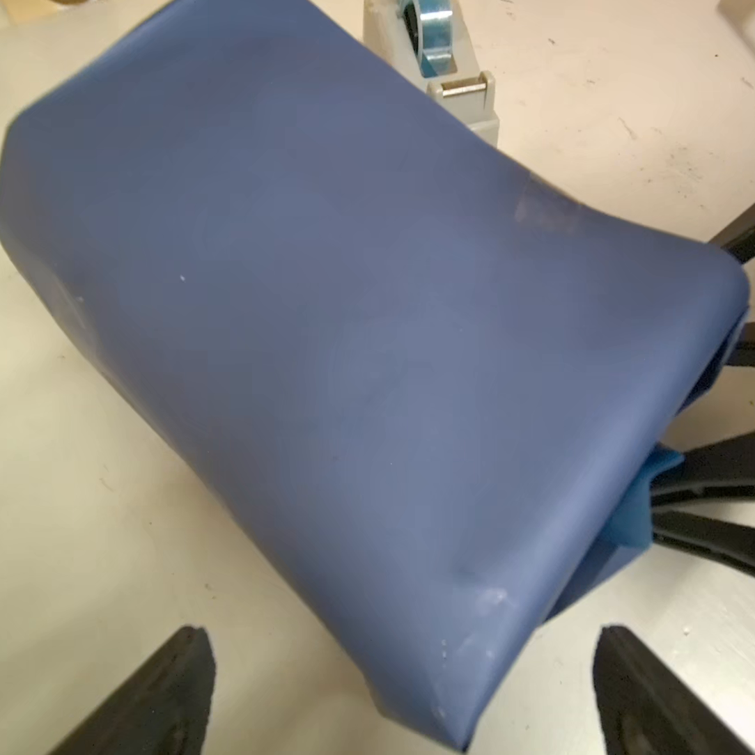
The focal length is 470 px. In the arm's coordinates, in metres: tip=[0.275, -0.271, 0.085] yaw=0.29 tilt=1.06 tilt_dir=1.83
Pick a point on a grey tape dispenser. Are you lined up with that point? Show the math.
Grey tape dispenser: at (434, 50)
Going straight down, the gripper lands at: (407, 650)
Offset right in the picture ~ 0.018 m
Offset up in the picture ~ 0.282 m
Picture right, in the arm's axes = (cos(yaw), sin(yaw)) = (cos(0.29), sin(0.29)) = (0.958, 0.286)
Picture up, in the arm's axes = (-sin(yaw), cos(yaw)) = (-0.286, 0.958)
Move = offset right * picture right + offset up * picture up = 0.018 * (0.958, 0.286) + 0.282 * (-0.286, 0.958) = (-0.063, 0.275) m
New position = tip + move = (0.275, -0.271) + (-0.063, 0.275) = (0.212, 0.004) m
Distance to move = sqrt((-0.063)**2 + 0.275**2) = 0.282 m
Lined up (within 0.02 m)? 0.282 >= 0.02, so no
